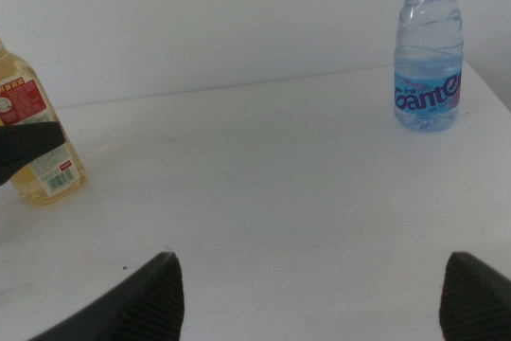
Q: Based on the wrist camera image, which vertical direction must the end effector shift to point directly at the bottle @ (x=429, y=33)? Up.
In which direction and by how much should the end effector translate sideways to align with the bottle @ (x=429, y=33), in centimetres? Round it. Right: 12 cm.
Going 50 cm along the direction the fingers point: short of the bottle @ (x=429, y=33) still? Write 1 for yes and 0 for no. 0
